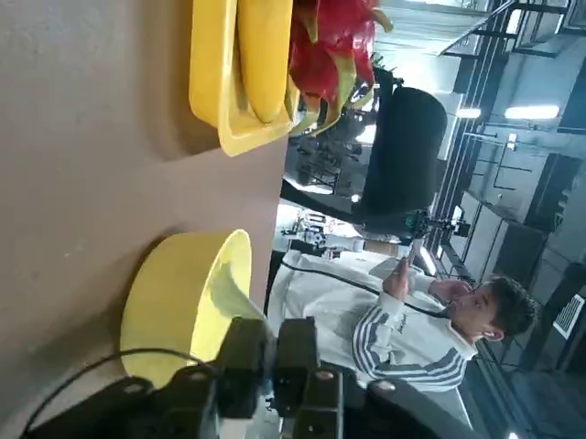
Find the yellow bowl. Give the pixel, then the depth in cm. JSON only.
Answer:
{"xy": [175, 292], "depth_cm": 18.4}

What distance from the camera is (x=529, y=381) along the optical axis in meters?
4.24

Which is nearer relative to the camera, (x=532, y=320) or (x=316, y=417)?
(x=316, y=417)

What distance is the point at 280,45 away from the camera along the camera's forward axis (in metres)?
0.27

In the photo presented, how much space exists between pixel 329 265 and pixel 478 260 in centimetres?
525.9

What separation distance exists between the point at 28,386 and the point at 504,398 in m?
5.30

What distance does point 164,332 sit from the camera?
179 mm

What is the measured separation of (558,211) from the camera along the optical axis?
4.59 metres

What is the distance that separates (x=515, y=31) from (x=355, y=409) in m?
7.08

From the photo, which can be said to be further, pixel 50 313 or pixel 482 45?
pixel 482 45

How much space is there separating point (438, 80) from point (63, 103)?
6.69m

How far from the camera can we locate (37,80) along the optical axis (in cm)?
11.9

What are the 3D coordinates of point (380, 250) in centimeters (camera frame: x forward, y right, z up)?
(226.4, 54.0, -17.2)

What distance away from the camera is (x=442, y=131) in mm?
1115

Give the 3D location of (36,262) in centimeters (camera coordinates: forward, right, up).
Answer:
(13.2, -9.8, -1.5)

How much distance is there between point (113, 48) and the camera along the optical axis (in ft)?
0.50

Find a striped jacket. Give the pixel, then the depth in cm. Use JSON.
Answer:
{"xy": [384, 320], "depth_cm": 117.9}

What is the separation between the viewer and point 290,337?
0.423 feet

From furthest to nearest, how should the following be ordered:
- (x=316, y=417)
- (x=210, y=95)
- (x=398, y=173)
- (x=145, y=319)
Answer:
(x=398, y=173) > (x=210, y=95) > (x=145, y=319) > (x=316, y=417)
